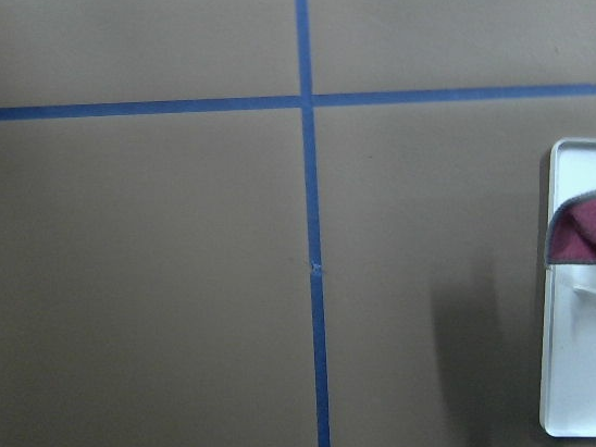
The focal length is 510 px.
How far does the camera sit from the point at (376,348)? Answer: 0.422 metres
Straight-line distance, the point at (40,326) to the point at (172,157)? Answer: 0.177 metres
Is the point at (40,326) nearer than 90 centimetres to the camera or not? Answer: yes
